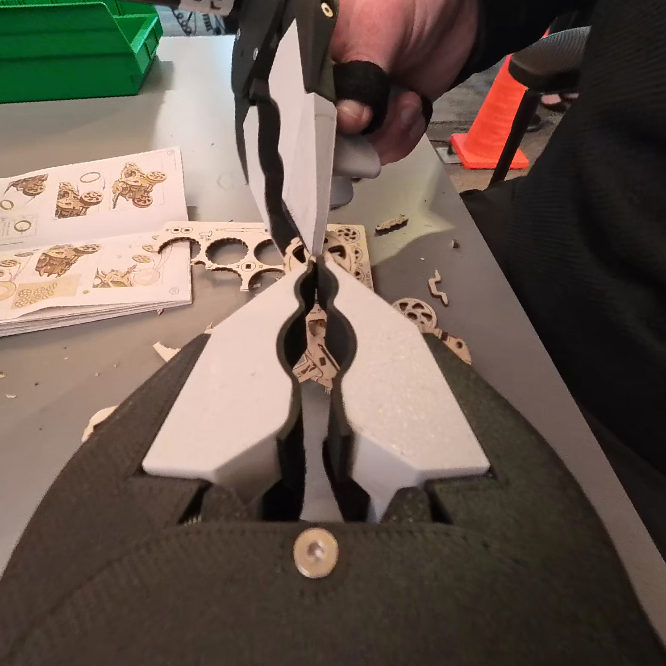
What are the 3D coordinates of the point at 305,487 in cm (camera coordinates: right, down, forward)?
(-1.4, 7.4, 18.4)

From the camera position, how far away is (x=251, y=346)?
91 mm

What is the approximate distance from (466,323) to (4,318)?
0.981ft

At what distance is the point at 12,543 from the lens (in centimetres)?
16.5

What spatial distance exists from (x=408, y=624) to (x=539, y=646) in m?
0.01

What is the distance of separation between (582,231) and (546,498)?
209mm

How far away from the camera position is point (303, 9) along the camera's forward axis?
13.8cm

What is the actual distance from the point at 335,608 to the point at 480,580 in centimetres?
1.9

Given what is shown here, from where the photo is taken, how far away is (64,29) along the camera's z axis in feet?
1.25

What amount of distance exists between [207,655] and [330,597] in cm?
1.5

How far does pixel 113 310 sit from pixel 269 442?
0.22 m

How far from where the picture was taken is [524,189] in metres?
0.28

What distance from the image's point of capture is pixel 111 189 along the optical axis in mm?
292

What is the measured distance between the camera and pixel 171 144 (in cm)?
38.0

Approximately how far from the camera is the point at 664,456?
0.646ft

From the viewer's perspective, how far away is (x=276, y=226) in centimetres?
16.5

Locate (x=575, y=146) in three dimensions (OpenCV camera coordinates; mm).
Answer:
(150, -117, 220)

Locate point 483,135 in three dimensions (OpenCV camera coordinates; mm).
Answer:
(672, -895, 1568)
